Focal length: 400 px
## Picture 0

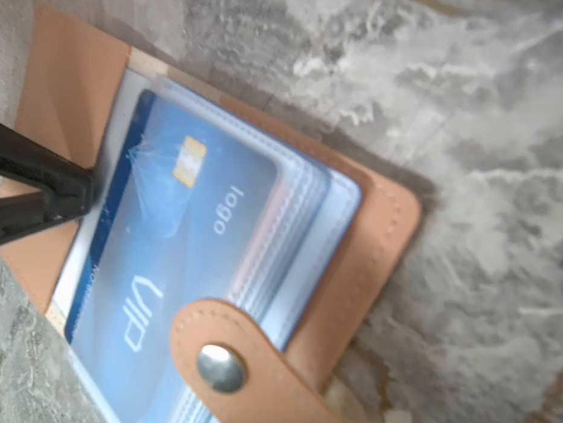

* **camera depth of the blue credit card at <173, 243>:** 11cm
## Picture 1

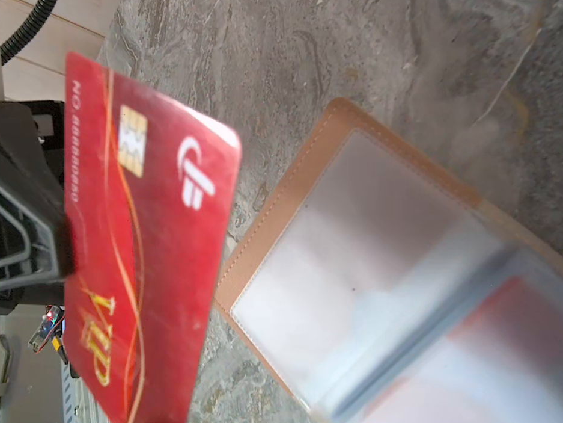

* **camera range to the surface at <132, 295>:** 8cm
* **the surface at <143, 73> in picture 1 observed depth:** 39cm
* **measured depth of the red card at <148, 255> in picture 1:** 8cm
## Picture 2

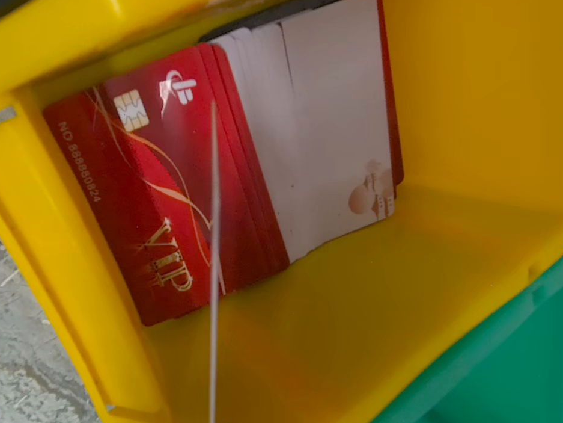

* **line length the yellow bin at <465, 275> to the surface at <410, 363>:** 4cm
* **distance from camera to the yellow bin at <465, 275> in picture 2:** 15cm
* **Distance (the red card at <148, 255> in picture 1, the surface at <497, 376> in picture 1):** 11cm
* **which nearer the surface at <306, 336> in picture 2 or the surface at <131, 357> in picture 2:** the surface at <131, 357> in picture 2
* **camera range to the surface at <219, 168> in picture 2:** 14cm
